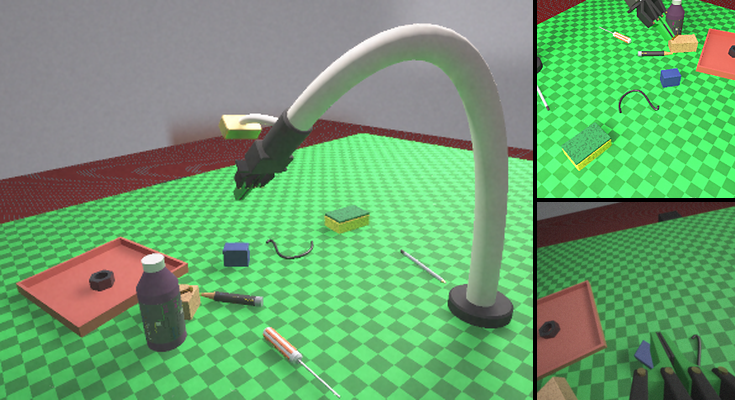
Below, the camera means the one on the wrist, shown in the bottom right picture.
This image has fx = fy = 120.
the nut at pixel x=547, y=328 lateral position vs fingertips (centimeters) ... 24 left
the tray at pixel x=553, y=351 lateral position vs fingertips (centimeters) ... 21 left
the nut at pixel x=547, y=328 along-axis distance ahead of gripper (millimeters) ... 188
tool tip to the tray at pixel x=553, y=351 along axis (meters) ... 0.15
